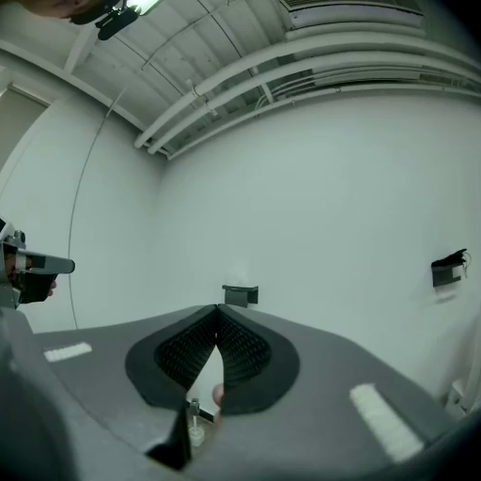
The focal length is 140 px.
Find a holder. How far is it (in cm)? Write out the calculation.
Location: (240, 294)
Endpoints: (225, 295), (258, 297)
Size in the image = √((258 − 225)² + (297 − 295)²) = 33 px
Real size ≈ 22.3 cm
Depth = focal length × real size ÷ size in the image = 140 × 22.3 ÷ 33 = 94.6 cm
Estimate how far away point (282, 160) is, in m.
1.013
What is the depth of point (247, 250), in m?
1.013
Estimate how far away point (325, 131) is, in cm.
80.5
